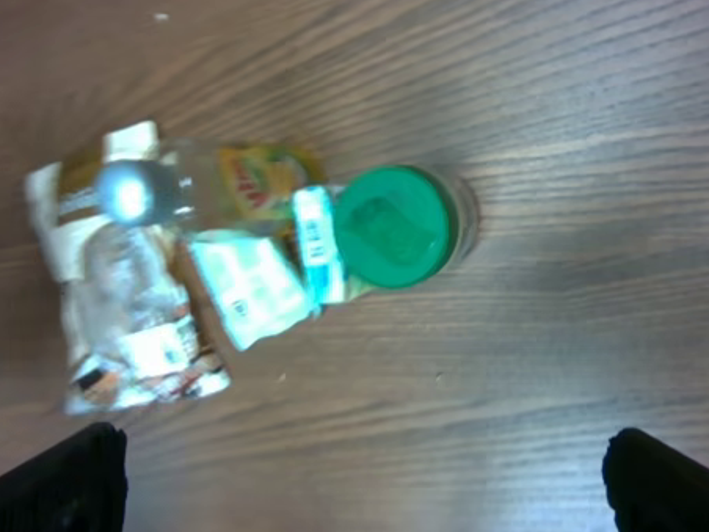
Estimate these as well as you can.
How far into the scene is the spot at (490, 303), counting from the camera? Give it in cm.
roughly 33.7 centimeters
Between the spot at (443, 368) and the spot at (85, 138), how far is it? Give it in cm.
roughly 36.8 centimeters
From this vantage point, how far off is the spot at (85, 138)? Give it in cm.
roughly 46.1 centimeters
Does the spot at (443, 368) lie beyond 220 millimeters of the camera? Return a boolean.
true
